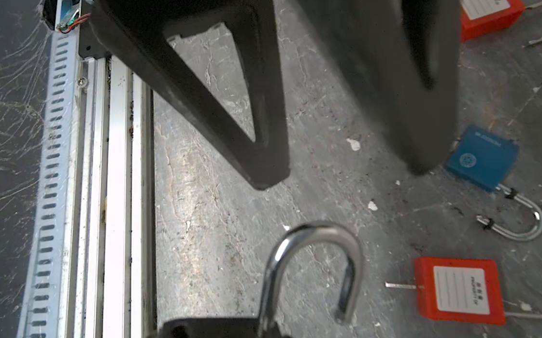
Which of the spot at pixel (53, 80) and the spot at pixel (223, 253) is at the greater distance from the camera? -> The spot at pixel (53, 80)
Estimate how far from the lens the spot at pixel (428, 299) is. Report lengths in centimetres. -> 24.6cm
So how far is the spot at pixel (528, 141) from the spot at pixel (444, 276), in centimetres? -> 12.4cm
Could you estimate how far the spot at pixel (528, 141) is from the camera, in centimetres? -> 28.6cm
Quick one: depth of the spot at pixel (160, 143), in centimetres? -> 32.3cm
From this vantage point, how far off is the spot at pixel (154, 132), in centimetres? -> 32.8cm
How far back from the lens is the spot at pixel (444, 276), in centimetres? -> 24.9cm
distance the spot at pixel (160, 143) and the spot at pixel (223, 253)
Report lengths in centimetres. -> 12.4cm
